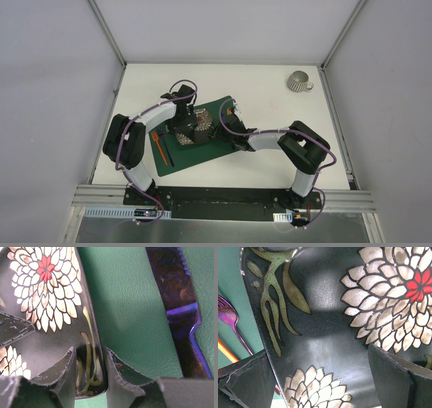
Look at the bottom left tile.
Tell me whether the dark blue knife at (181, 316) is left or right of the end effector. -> Hmm, right.
